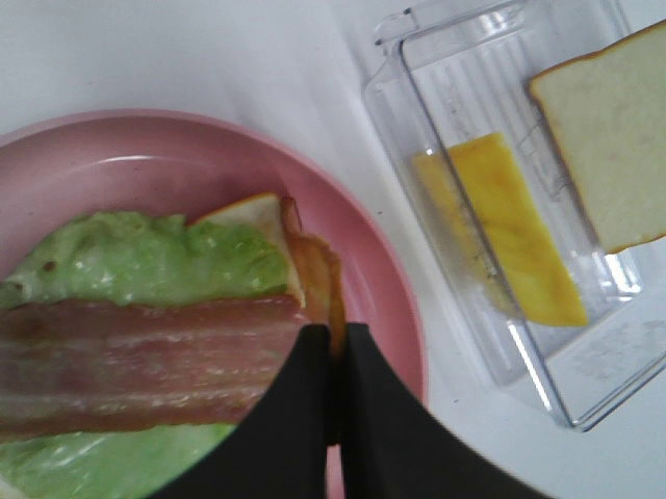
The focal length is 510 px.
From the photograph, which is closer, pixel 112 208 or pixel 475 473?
pixel 475 473

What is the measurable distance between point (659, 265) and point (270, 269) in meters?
0.252

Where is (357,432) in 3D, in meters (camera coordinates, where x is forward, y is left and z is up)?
(0.078, -0.004, -0.031)

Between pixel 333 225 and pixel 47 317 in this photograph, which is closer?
pixel 47 317

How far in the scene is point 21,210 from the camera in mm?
189

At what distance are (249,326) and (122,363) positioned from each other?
45 millimetres

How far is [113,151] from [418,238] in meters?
0.146

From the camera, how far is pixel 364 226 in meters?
0.217

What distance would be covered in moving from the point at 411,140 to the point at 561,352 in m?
0.144

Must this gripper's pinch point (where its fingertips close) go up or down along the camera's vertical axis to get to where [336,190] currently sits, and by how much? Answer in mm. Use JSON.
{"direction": "up", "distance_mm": 47}

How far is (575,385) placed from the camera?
251 millimetres

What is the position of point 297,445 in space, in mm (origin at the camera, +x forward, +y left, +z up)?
(71, 5, -30)

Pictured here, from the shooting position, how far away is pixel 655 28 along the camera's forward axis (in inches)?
9.13

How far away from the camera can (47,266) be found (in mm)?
175

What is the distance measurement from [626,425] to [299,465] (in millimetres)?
303

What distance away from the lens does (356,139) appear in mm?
252

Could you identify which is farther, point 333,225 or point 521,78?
point 521,78

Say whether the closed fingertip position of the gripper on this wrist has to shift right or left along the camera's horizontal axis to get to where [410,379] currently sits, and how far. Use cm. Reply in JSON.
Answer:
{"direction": "right", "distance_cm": 3.5}

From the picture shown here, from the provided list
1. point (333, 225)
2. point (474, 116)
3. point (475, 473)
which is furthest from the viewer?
point (474, 116)

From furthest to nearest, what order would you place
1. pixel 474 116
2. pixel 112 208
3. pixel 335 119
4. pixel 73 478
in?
1. pixel 474 116
2. pixel 335 119
3. pixel 112 208
4. pixel 73 478

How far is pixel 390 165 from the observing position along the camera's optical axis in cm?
25.7

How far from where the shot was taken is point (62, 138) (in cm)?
18.2

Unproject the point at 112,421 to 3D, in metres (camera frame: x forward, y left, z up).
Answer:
(0.174, 0.073, -0.066)

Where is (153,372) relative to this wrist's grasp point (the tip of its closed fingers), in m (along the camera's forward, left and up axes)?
(0.059, 0.062, -0.019)

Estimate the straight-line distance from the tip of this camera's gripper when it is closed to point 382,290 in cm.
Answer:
10.9

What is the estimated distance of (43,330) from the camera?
170 mm

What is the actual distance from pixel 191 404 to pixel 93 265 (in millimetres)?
60
